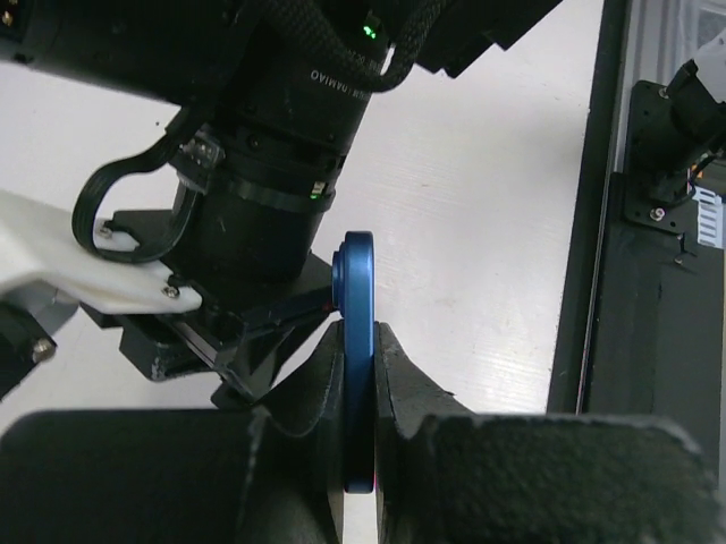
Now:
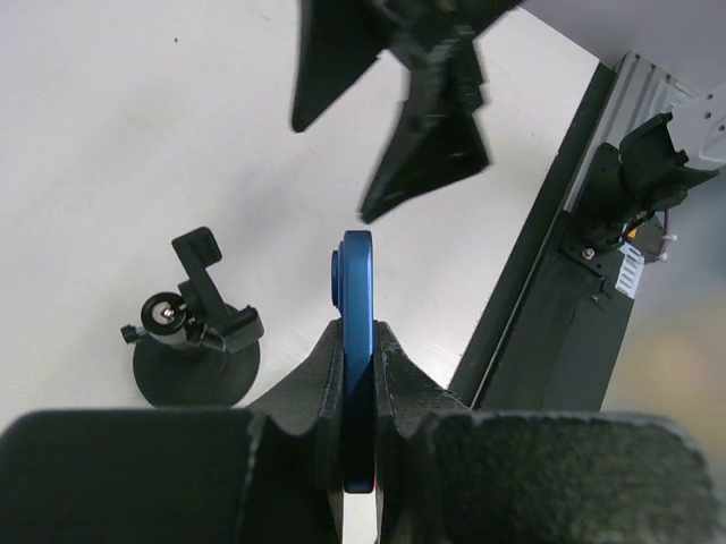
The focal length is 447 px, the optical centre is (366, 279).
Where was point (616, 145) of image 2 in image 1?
[653, 79]
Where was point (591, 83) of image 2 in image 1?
[603, 15]
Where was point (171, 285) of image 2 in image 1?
hidden
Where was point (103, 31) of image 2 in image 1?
[85, 136]
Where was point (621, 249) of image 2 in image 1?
[693, 198]
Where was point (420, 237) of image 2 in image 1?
[469, 252]
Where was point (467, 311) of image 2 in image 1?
[543, 318]
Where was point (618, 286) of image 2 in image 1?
[701, 239]
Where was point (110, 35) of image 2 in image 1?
[93, 138]
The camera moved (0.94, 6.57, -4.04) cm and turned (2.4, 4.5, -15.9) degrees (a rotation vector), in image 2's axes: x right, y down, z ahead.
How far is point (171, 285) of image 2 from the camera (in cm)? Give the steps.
Match in image 1: hidden, so can't triangulate
Estimated depth ≈ 43.5 cm
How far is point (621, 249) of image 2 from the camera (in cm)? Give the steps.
Match in image 1: (693, 198)
Lens distortion: small
Corrected for the turn = (693, 198) rotated by (-2.4, -4.5, 15.9) degrees = (648, 303)
Shift in y = 303 - 249 = 54 px
Pixels from centre = 303 - 279 = 24 px
Depth = (focal length × move down - pixels from centre × move ahead) / shift = (447 × 6.57 - 24 × (-4.04)) / 54 = (2936.79 - (-96.96)) / 54 = 3033.75 / 54 = 56.2 cm
